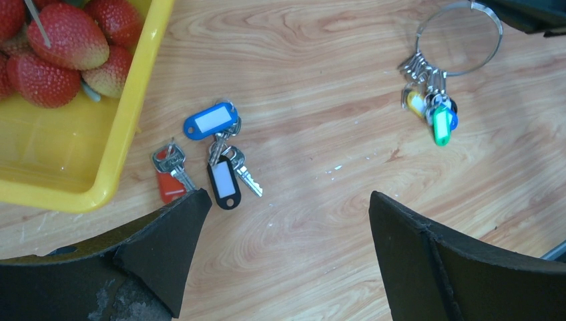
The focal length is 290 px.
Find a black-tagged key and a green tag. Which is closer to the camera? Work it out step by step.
Black-tagged key: pixel (221, 172), depth ~ 24.9 cm
Green tag: pixel (441, 122), depth ~ 33.9 cm
Compare the depths: 24.9 < 33.9
Answer: black-tagged key
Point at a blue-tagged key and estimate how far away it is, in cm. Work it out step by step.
Position in the image: (209, 122)
Endpoints: (185, 133), (236, 109)
Apparent span = sqrt((236 - 185)**2 + (133 - 109)**2) = 56 px
Real span ~ 4.8 cm
Distance = focal length * real span / apparent span = 290 * 4.8 / 56 = 24.9 cm
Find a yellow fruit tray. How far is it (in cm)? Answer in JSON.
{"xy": [65, 144], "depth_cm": 21.5}
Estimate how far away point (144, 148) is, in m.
0.24
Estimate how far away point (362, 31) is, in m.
0.33
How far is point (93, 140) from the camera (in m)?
0.22
